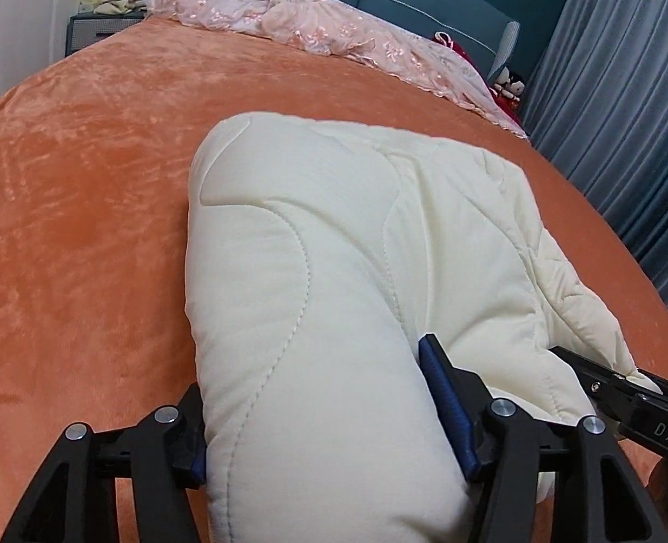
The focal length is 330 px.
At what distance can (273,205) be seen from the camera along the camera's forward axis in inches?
4.65

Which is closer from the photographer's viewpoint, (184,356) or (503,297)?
(503,297)

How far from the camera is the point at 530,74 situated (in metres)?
1.73

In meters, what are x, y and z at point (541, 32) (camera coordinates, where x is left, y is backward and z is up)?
(-1.411, -1.461, 1.586)

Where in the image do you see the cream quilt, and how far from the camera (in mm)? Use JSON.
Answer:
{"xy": [331, 258], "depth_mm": 110}

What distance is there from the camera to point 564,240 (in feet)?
1.84

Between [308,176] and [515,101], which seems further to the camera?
[515,101]

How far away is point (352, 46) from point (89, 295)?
1215mm

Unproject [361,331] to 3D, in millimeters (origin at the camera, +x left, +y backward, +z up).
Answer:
(-8, -96, -17)

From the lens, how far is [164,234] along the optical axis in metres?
0.23

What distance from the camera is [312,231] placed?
0.11 meters

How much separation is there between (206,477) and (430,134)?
0.73 meters

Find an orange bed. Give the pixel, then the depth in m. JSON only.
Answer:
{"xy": [60, 211], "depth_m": 0.202}

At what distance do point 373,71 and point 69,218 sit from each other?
1.11 metres

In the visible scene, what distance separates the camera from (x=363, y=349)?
9.2 cm

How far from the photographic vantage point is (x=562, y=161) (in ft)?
5.11

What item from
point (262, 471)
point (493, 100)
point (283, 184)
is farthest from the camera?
point (493, 100)

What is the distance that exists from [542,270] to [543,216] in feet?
1.83

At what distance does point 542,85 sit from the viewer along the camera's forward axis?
1.66 metres
